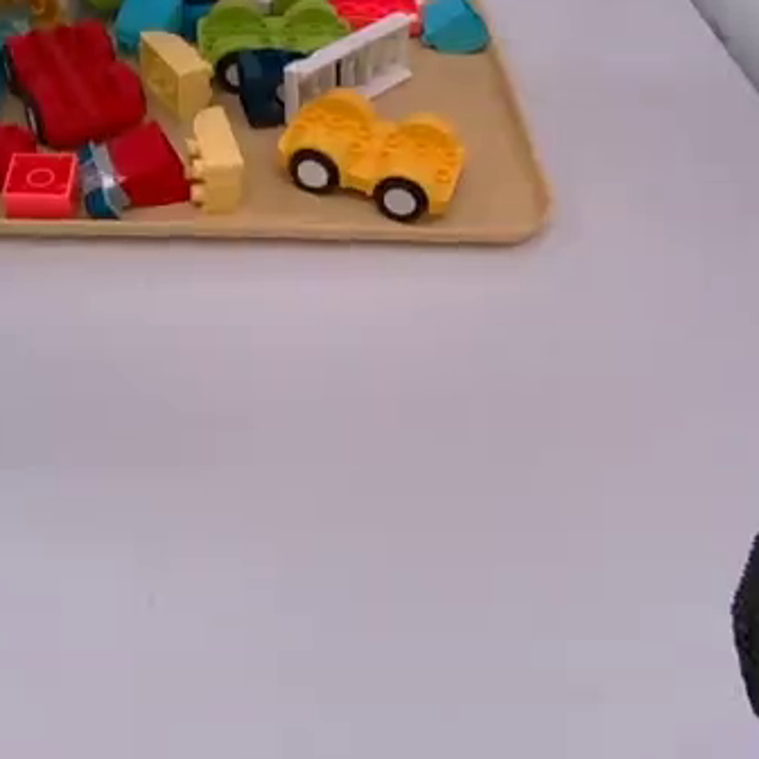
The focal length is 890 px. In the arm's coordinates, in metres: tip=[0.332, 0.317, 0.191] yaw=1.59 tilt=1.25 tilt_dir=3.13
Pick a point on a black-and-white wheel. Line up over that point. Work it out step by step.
Black-and-white wheel: pixel (400, 197)
Spot straight below the gripper: below the picture
Gap right in the picture ~ 0.059 m
Gap up in the picture ~ 0.307 m
Picture right, in the arm's axes = (cos(yaw), sin(yaw)) = (cos(1.59), sin(1.59)) = (-0.019, 1.000)
Picture up, in the arm's axes = (-sin(yaw), cos(yaw)) = (-1.000, -0.019)
Move = gap right * picture right + gap up * picture up = 0.059 * (-0.019, 1.000) + 0.307 * (-1.000, -0.019) = (-0.308, 0.053) m
Goal = tip + move = (0.332, 0.317) + (-0.308, 0.053) = (0.024, 0.370) m
Distance to move = sqrt((-0.308)**2 + 0.053**2) = 0.313 m
Already lined up (within 0.02 m)? 0.313 >= 0.02, so no
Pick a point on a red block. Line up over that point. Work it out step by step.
Red block: pixel (39, 184)
Spot straight below the gripper: below the picture
Gap right in the picture ~ -0.121 m
Gap up in the picture ~ 0.295 m
Picture right, in the arm's axes = (cos(yaw), sin(yaw)) = (cos(1.59), sin(1.59)) = (-0.019, 1.000)
Picture up, in the arm's axes = (-sin(yaw), cos(yaw)) = (-1.000, -0.019)
Move = gap right * picture right + gap up * picture up = -0.121 * (-0.019, 1.000) + 0.295 * (-1.000, -0.019) = (-0.293, -0.127) m
Goal = tip + move = (0.332, 0.317) + (-0.293, -0.127) = (0.039, 0.190) m
Distance to move = sqrt((-0.293)**2 + (-0.127)**2) = 0.319 m
Already lined up (within 0.02 m)? 0.319 >= 0.02, so no
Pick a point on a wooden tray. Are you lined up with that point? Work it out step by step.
Wooden tray: pixel (502, 197)
Spot straight below the gripper: below the picture
Gap right in the picture ~ 0.119 m
Gap up in the picture ~ 0.332 m
Picture right, in the arm's axes = (cos(yaw), sin(yaw)) = (cos(1.59), sin(1.59)) = (-0.019, 1.000)
Picture up, in the arm's axes = (-sin(yaw), cos(yaw)) = (-1.000, -0.019)
Move = gap right * picture right + gap up * picture up = 0.119 * (-0.019, 1.000) + 0.332 * (-1.000, -0.019) = (-0.334, 0.113) m
Goal = tip + move = (0.332, 0.317) + (-0.334, 0.113) = (-0.002, 0.430) m
Distance to move = sqrt((-0.334)**2 + 0.113**2) = 0.353 m
Lined up (within 0.02 m)? 0.353 >= 0.02, so no
